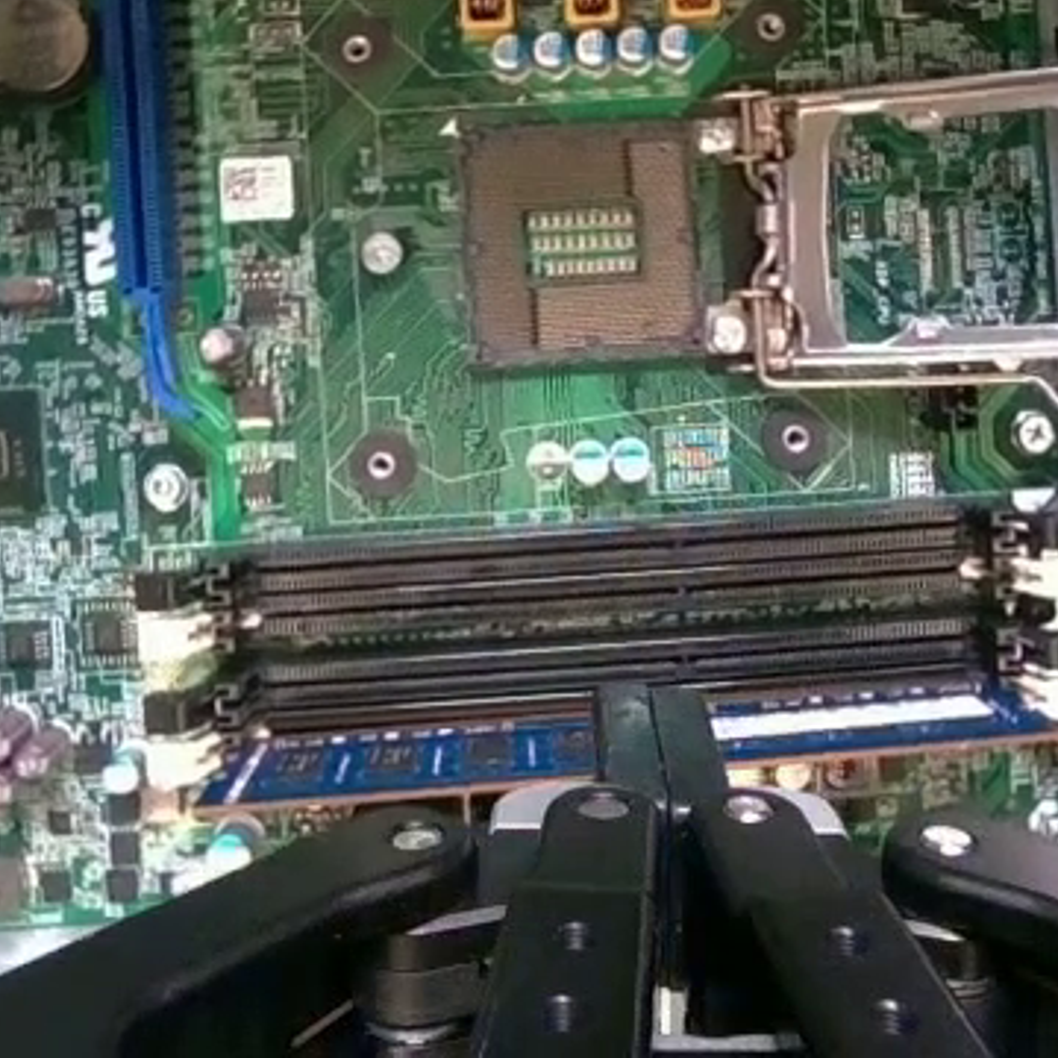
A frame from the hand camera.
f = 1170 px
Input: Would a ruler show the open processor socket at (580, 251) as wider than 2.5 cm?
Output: yes
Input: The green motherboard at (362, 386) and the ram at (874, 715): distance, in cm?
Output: My estimate is 10.5 cm.
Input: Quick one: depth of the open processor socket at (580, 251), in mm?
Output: 211 mm.
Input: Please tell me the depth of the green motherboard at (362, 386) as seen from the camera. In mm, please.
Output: I'd estimate 210 mm.
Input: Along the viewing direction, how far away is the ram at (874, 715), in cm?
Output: Roughly 19.3 cm from the viewpoint.
